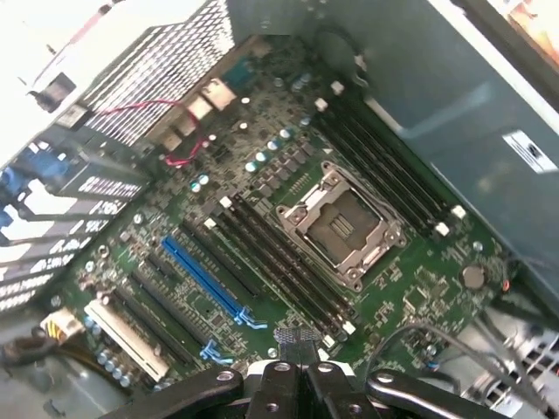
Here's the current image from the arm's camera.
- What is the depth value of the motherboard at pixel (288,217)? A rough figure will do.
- Around 30cm
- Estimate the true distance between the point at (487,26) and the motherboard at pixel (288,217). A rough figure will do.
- Around 19cm
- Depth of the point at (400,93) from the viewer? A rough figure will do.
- Around 26cm
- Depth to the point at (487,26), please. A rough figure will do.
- Around 16cm
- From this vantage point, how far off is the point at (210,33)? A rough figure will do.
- Around 23cm
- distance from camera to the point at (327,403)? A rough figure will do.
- Around 8cm
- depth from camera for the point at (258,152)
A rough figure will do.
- Around 31cm
